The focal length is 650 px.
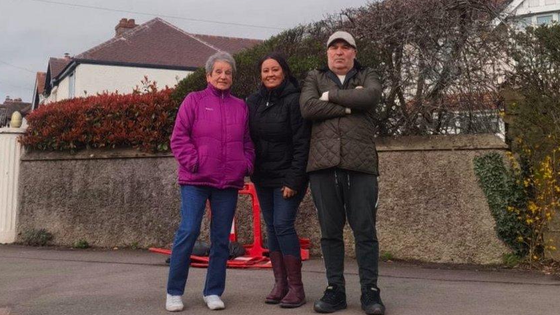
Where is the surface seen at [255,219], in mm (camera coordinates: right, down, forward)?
(-283, 709, 7498)

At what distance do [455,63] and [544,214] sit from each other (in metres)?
1.92

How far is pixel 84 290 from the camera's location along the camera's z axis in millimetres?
5481

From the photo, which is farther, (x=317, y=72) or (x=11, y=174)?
(x=11, y=174)

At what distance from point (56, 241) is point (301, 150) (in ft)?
20.0

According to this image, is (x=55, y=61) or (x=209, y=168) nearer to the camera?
(x=209, y=168)

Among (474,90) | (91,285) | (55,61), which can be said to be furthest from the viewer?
(55,61)

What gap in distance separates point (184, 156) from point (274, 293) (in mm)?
1200

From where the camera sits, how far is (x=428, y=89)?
7263mm

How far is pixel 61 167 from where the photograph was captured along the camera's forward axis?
31.5 feet

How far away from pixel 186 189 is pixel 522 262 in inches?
145

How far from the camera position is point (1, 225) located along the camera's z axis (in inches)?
392

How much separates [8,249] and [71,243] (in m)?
0.83

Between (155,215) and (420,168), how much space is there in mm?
3656

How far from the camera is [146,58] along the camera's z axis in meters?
33.3

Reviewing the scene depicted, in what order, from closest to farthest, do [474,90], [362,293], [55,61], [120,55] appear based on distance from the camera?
[362,293]
[474,90]
[120,55]
[55,61]

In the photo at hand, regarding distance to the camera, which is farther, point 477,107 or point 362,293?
point 477,107

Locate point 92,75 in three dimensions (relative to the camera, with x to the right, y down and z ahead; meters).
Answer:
(-9.20, -4.01, 32.09)

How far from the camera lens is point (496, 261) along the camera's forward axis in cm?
667

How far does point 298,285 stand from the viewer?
186 inches

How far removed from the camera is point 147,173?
8855 mm

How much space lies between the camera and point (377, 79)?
464 cm

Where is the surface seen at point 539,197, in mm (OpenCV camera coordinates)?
(2551, 397, 6364)
